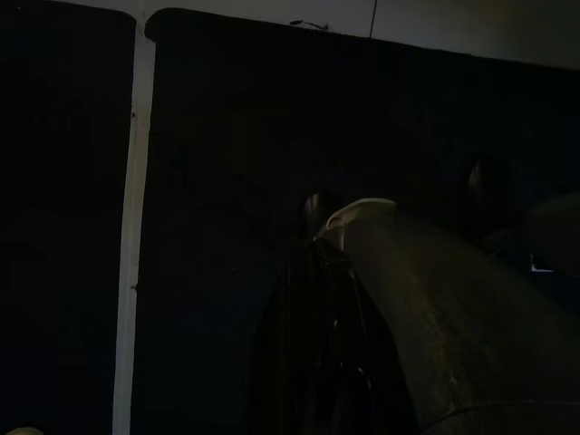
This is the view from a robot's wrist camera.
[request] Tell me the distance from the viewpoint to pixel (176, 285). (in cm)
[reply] 63.0cm, roughly.
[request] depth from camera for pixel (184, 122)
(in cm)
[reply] 59.5cm or so.
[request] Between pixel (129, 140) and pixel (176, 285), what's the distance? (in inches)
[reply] roughly 10.1in
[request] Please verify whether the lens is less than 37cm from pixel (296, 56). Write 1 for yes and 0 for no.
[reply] 0
